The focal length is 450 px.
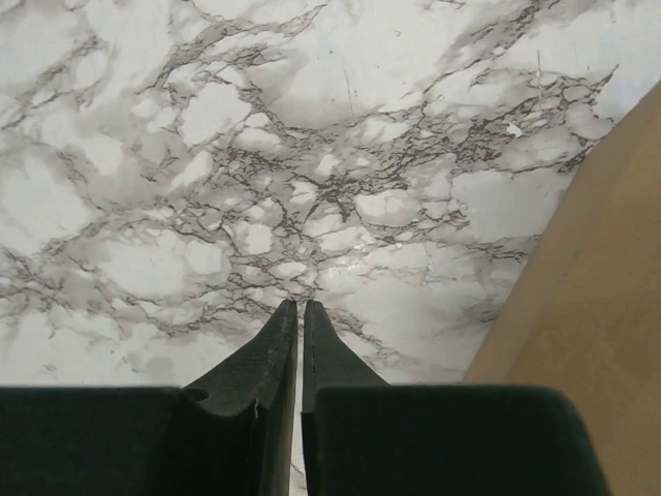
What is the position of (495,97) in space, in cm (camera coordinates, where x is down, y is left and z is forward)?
(-8.6, -9.4, 25.6)

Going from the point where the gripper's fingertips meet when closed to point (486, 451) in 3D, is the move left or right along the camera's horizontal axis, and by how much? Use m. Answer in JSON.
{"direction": "right", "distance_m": 0.021}

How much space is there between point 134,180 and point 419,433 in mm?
351

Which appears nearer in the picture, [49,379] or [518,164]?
[518,164]

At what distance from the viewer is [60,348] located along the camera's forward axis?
0.361m

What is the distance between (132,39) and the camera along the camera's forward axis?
13.56 inches

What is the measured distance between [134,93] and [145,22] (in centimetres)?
5.5

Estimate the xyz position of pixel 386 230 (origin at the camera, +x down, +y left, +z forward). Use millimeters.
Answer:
(-10, -34, 275)

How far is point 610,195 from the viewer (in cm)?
12.0

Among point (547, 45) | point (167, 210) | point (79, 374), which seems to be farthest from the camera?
point (79, 374)

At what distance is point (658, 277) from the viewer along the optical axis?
0.381ft

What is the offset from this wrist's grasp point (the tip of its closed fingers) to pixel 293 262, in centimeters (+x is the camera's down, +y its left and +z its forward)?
(-1.1, 1.5, 14.6)

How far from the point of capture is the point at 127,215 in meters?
0.341

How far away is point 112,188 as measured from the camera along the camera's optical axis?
0.347 m

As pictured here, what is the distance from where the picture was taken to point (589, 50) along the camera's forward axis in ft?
0.791

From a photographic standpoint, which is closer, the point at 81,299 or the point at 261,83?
the point at 261,83

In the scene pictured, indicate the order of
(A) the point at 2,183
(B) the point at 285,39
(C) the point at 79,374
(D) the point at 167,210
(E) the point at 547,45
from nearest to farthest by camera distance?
(E) the point at 547,45 → (B) the point at 285,39 → (D) the point at 167,210 → (C) the point at 79,374 → (A) the point at 2,183

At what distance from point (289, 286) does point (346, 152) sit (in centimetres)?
9.4

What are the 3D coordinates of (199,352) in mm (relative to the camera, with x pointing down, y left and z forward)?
(75, 93, 317)

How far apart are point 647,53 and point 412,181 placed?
13.5cm

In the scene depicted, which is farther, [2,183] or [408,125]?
[2,183]

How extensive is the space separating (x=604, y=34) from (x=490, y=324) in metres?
0.167

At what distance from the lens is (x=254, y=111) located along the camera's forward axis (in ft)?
1.009

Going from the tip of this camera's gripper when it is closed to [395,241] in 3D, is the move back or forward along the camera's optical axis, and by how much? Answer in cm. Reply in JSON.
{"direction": "forward", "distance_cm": 12.4}

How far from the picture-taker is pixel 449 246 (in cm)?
26.3

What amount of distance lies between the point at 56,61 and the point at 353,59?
0.263 metres

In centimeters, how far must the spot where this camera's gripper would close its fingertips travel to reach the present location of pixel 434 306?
13.6
